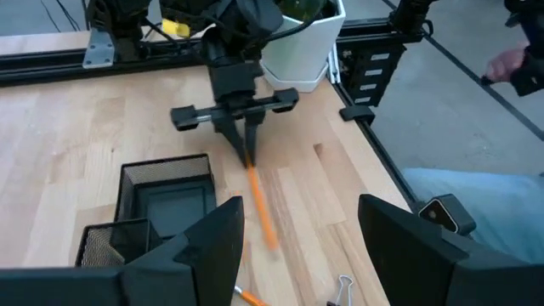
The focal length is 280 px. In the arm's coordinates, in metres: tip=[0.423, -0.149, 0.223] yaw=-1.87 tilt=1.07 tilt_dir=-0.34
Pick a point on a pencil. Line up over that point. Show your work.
Pencil: at (259, 200)
Where the gripper would land: below the picture
Gap right in the picture ≈ -0.015 m
Gap up in the picture ≈ 0.138 m
Picture right, in the arm's axes = (cos(yaw), sin(yaw)) = (cos(-1.87), sin(-1.87)) = (-0.295, -0.956)
Picture up, in the arm's axes = (-sin(yaw), cos(yaw)) = (0.956, -0.295)
Move = gap right · picture right + gap up · picture up = -0.015 · (-0.295, -0.956) + 0.138 · (0.956, -0.295) = (0.136, -0.026) m
New position = tip + move = (0.423, -0.149) + (0.136, -0.026) = (0.559, -0.175) m
Distance to move = √(0.136² + (-0.026)²) = 0.138 m
Lined up already (within 0.02 m)? 0.138 ≥ 0.02, so no
